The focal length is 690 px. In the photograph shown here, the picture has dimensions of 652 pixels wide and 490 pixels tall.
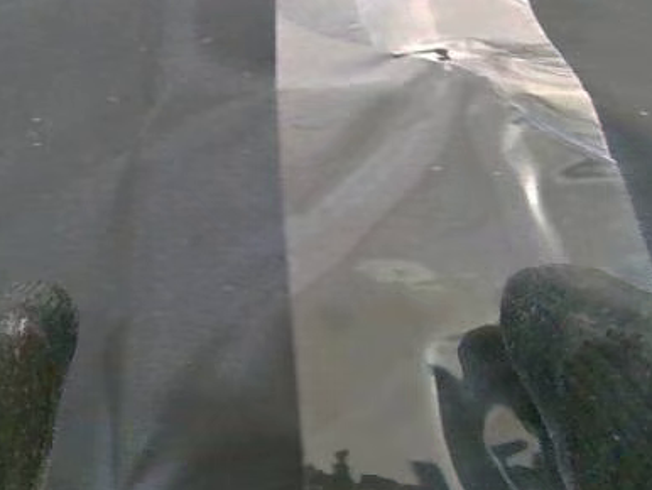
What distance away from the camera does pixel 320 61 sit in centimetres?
15.8

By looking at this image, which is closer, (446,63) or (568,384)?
(568,384)

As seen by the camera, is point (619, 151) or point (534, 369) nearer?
point (534, 369)

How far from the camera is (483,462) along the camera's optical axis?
0.327 feet

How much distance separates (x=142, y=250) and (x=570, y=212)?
3.17 inches

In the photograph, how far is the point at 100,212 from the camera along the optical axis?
137mm

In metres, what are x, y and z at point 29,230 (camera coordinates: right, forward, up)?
(-0.061, 0.136, 0.003)

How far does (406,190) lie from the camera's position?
0.431 ft

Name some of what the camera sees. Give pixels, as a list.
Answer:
- clear plastic bag [428, 196]

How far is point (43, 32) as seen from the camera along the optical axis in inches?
6.91

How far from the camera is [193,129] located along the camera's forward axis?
14.8cm

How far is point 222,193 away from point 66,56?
6.8 centimetres

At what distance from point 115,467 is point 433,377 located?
51mm

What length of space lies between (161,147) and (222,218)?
25 mm

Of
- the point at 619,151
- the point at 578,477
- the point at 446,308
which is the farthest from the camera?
the point at 619,151

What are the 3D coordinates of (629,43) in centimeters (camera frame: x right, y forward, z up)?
(6.9, 16.3, 4.6)

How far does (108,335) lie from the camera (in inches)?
4.77

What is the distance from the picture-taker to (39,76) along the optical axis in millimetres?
165
